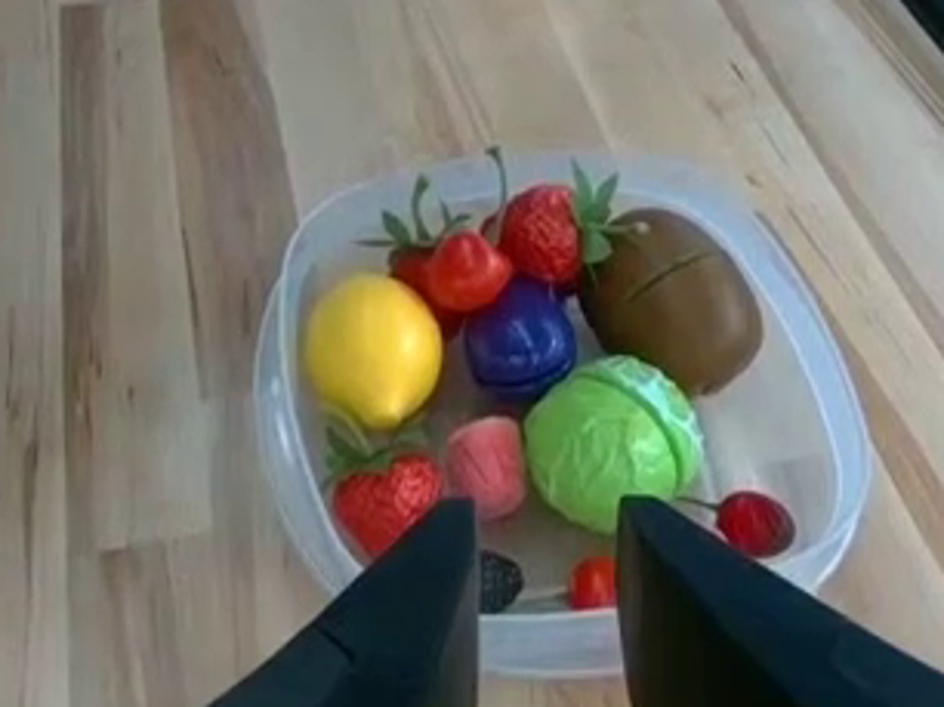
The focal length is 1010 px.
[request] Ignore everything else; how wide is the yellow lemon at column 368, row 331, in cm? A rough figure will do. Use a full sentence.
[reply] The real width of the yellow lemon at column 368, row 331 is roughly 4 cm.
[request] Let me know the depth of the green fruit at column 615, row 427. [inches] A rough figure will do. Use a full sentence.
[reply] The green fruit at column 615, row 427 is at a depth of 11 in.
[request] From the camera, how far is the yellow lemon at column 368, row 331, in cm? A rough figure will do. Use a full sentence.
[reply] The yellow lemon at column 368, row 331 has a depth from the camera of 30 cm.
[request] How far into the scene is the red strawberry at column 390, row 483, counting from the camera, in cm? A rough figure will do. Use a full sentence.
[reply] From where the picture was taken, the red strawberry at column 390, row 483 is about 28 cm away.
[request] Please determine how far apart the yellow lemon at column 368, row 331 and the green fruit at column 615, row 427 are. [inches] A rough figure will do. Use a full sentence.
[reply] The distance of the yellow lemon at column 368, row 331 from the green fruit at column 615, row 427 is about 3 in.
